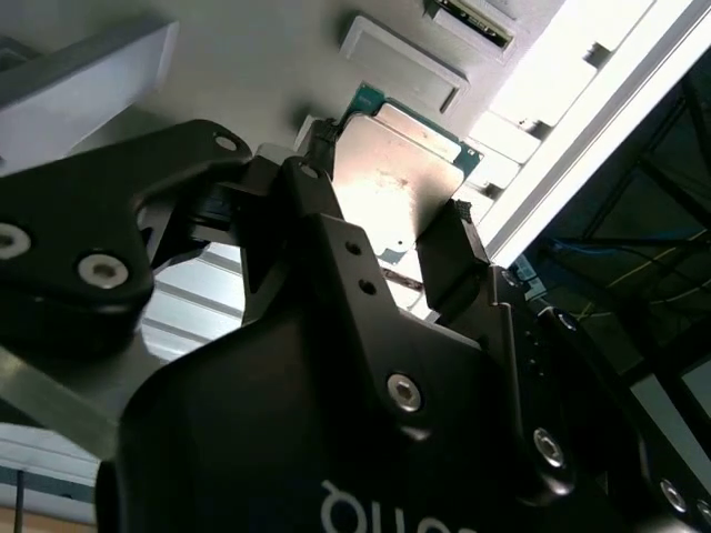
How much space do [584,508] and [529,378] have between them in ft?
0.079

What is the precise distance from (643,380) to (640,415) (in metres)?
1.731

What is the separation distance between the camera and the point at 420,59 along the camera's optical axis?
0.189 metres

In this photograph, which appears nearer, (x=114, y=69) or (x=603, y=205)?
(x=114, y=69)

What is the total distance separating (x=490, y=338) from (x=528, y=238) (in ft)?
0.580

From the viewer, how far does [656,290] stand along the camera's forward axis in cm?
131.5

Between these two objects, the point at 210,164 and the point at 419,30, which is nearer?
the point at 210,164

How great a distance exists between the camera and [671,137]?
1019 mm

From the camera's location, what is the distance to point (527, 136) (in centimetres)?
22.5

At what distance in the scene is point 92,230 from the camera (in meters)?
0.068

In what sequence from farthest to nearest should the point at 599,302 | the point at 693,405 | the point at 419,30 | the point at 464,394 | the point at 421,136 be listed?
the point at 599,302
the point at 693,405
the point at 419,30
the point at 421,136
the point at 464,394

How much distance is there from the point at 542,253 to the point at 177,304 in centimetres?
114.7

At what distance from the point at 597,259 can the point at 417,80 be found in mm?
1240

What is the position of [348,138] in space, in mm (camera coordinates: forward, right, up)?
(139, -1, 40)

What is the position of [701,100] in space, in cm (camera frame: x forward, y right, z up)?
(99.0, 79.3, 37.4)

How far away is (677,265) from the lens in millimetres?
1252

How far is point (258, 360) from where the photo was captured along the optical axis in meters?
0.070

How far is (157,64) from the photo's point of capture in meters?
0.195

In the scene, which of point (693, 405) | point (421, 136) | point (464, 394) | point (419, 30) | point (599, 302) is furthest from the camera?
point (599, 302)

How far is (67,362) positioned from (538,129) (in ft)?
0.742

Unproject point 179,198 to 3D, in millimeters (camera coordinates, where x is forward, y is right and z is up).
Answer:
(93, -37, 14)

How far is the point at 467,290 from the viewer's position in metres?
0.133

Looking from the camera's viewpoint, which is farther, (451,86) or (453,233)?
(451,86)
